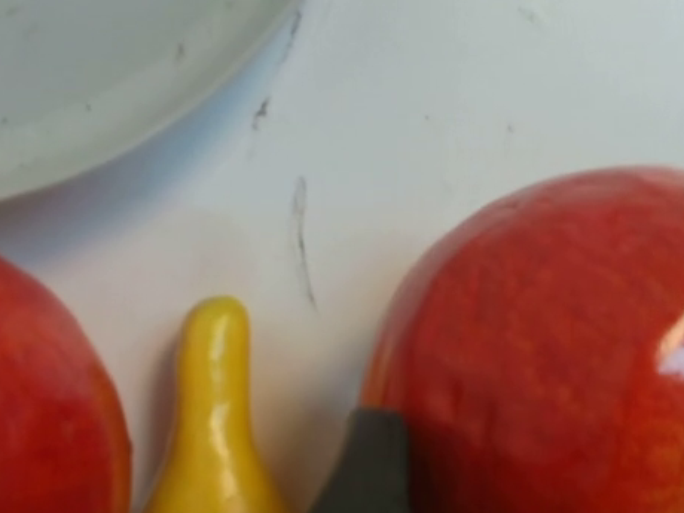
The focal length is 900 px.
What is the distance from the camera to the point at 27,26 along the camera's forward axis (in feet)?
0.564

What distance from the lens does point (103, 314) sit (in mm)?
174

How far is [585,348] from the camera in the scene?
9.6cm

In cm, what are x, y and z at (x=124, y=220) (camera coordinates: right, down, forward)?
(-4.2, -0.7, 17.4)

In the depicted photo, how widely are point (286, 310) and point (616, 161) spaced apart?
2.73 inches

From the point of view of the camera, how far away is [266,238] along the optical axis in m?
0.173

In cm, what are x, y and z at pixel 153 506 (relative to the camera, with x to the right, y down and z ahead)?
(-3.3, 4.4, 15.8)

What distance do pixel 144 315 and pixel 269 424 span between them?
1.27 inches

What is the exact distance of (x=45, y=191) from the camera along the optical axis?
0.572 ft

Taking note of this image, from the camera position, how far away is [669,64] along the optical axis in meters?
0.172

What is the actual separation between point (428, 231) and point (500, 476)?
8.2cm

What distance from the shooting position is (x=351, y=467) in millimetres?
94

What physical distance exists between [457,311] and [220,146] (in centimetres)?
8.1

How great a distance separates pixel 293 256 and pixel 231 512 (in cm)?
4.9

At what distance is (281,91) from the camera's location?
17.3 cm

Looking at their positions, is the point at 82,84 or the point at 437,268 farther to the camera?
the point at 82,84

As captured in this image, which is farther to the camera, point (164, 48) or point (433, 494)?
point (164, 48)

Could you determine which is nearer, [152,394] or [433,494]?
[433,494]

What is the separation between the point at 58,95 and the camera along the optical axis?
17.2 cm

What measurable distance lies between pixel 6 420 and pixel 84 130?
69 mm

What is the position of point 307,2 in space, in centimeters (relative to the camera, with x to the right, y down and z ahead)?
(-0.7, -4.8, 17.3)
